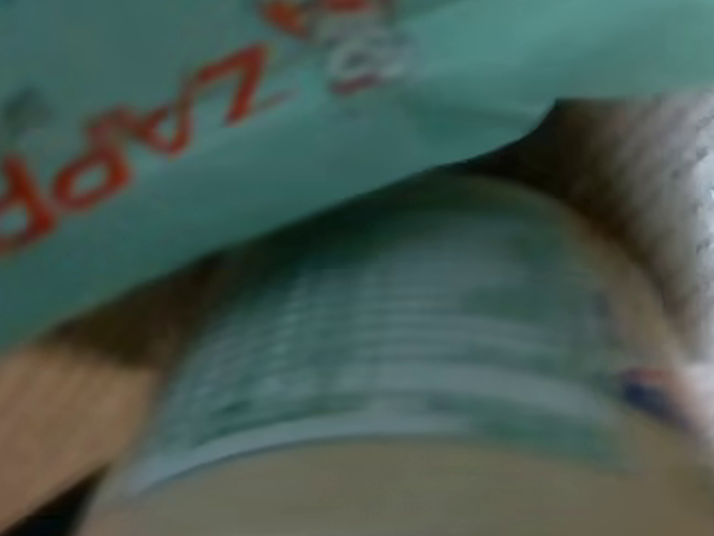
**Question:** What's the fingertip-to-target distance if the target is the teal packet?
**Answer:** 6.8 cm.

